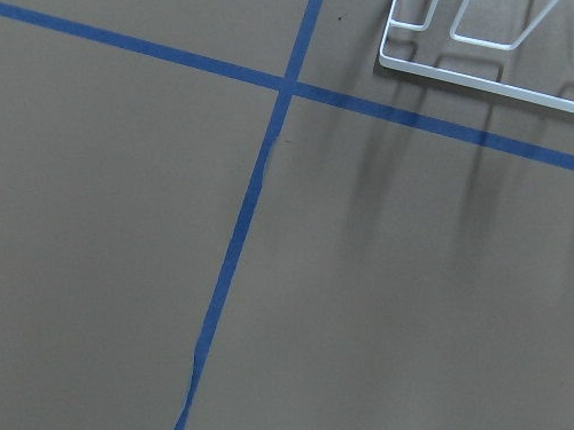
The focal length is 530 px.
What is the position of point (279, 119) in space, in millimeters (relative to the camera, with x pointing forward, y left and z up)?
(375, 5, 67)

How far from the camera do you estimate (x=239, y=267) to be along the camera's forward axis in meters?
0.366

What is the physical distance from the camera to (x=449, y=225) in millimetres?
350

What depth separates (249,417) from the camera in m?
0.352

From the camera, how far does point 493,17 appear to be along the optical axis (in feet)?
1.187

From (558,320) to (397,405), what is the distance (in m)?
0.118

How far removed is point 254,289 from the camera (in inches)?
14.27

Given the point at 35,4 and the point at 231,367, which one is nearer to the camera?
the point at 231,367

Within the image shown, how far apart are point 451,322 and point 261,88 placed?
0.681 ft

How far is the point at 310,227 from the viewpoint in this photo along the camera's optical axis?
1.189ft

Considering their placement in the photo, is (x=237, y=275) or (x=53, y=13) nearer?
(x=237, y=275)

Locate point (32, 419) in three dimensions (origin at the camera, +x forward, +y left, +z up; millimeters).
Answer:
(371, 174, -140)

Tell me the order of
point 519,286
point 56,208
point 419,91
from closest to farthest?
point 519,286
point 419,91
point 56,208

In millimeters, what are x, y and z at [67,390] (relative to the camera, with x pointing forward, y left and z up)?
(370, 151, -121)

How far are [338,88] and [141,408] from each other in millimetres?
257

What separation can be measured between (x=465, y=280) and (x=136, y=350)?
0.748ft

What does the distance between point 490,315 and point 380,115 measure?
6.07 inches

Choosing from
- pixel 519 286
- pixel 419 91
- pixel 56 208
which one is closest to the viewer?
pixel 519 286

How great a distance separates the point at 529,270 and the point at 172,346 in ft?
0.803

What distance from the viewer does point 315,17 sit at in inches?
14.99

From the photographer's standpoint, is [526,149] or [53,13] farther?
[53,13]

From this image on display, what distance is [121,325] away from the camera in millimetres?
371

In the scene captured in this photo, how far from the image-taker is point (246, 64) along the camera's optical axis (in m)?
0.383
